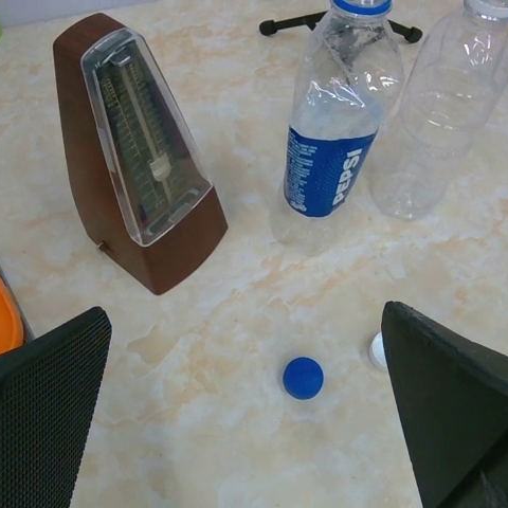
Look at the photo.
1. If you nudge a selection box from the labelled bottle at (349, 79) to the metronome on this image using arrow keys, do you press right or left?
Left.
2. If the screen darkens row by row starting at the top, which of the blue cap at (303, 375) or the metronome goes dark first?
The metronome.
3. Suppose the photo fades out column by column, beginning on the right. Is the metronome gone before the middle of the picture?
No.
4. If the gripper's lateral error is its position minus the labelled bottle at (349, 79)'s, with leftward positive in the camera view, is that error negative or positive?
Positive.
